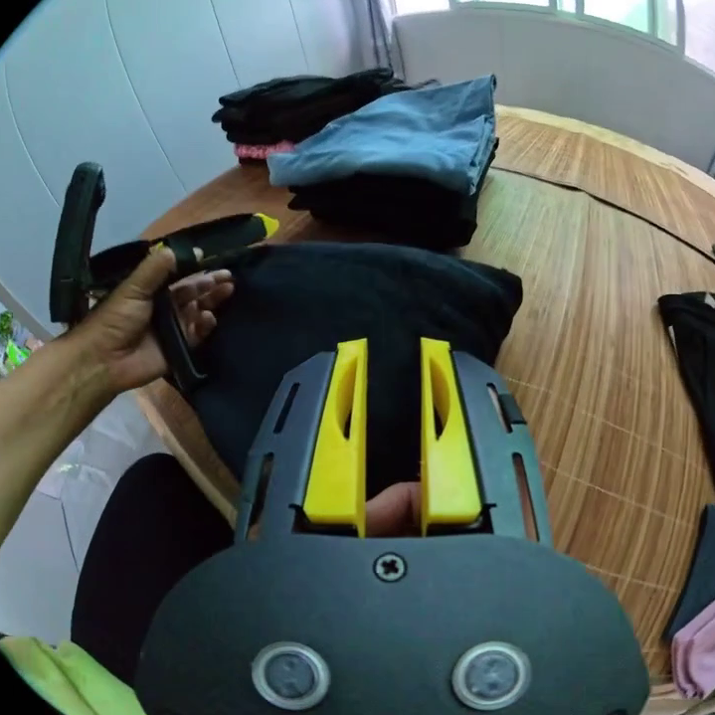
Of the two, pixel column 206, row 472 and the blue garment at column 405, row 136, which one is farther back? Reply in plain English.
Probably the blue garment at column 405, row 136.
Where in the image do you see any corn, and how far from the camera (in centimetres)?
I'd need a view that shows the corn, and this one doesn't.
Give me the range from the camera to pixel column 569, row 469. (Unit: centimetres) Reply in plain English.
I'd say 21.6 cm.
